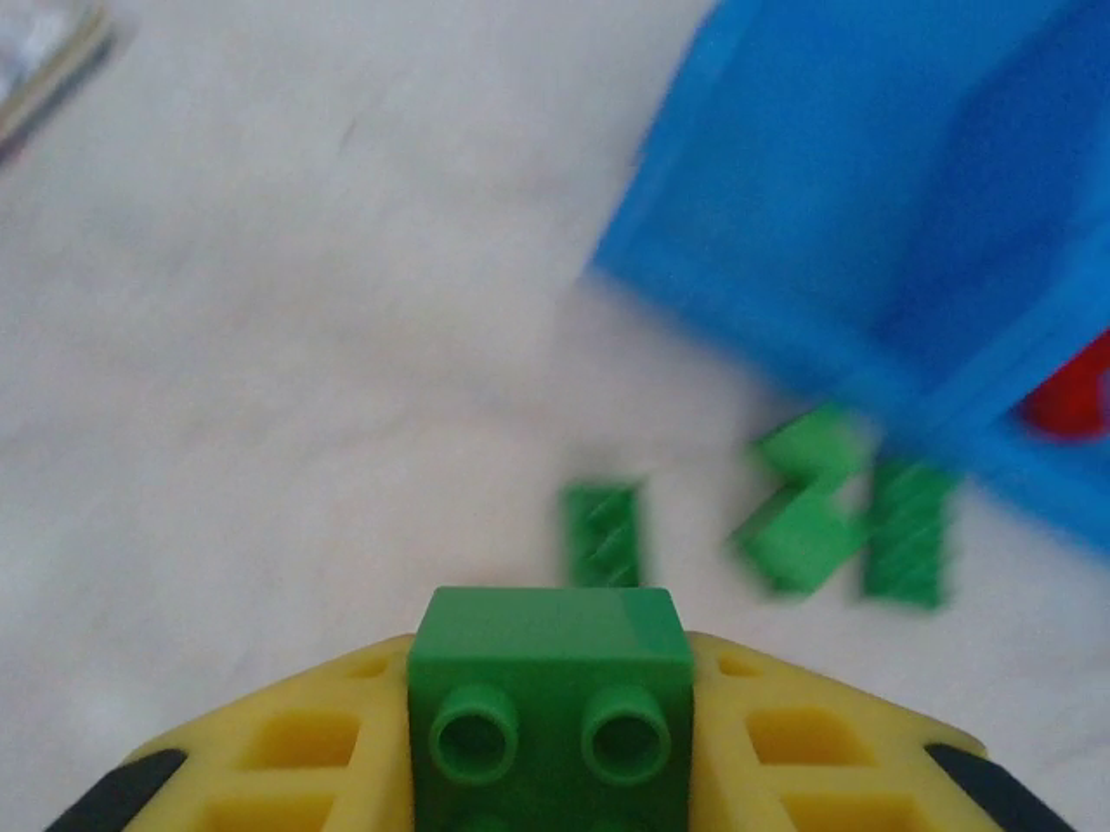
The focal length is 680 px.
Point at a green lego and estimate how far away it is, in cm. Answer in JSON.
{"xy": [552, 694], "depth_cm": 7.1}
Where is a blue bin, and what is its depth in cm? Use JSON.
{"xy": [864, 203], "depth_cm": 34.4}
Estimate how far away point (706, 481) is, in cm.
30.2
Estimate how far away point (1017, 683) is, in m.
0.303
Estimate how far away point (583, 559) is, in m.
0.267
